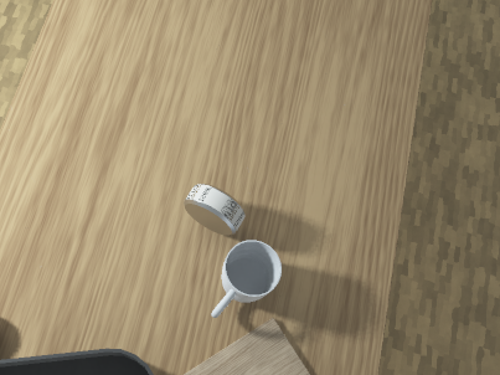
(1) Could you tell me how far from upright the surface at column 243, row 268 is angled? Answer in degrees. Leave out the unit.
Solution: 90
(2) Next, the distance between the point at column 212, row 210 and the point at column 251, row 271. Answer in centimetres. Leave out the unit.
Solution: 12.1
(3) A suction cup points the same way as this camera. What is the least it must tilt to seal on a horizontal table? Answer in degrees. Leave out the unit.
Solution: 22
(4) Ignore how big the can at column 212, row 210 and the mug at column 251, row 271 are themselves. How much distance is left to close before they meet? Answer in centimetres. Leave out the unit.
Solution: 2.4
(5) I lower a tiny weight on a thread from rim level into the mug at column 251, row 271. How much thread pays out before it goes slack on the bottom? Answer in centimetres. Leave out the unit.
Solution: 7.7
